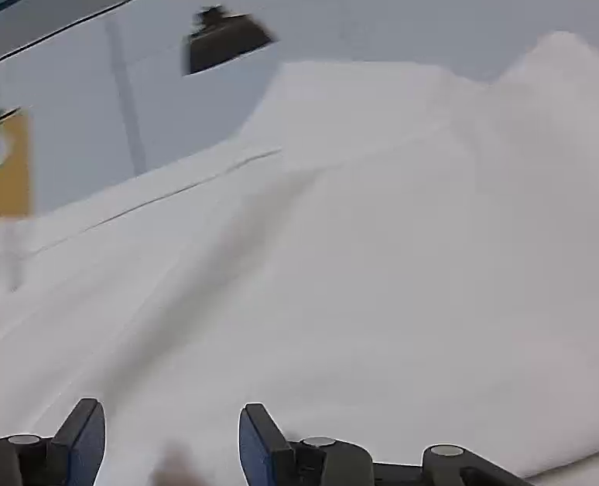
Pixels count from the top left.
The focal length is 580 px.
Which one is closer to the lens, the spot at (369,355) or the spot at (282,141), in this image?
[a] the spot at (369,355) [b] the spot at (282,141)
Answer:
[a]
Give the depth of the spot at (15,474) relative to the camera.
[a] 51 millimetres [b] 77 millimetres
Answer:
[b]
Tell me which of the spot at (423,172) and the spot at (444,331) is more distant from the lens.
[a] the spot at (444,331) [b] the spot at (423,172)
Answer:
[b]
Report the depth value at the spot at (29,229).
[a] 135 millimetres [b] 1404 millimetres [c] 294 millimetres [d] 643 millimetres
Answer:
[c]
